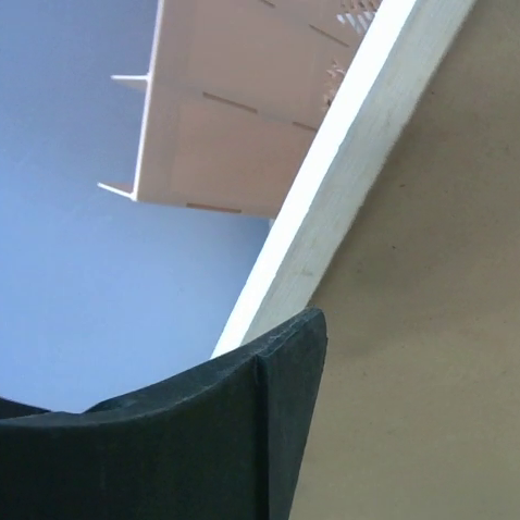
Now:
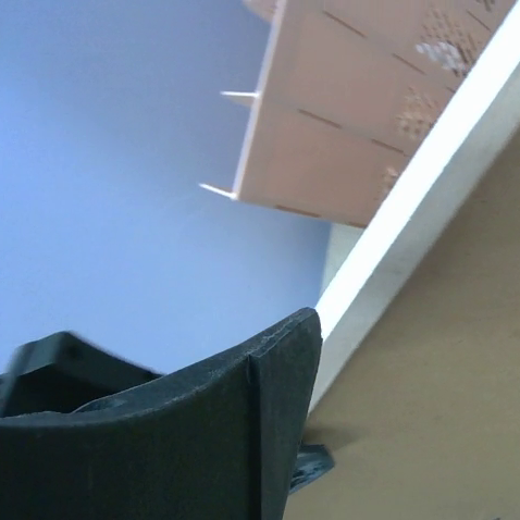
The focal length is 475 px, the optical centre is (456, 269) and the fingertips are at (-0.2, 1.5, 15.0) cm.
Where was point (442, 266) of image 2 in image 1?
[363, 263]
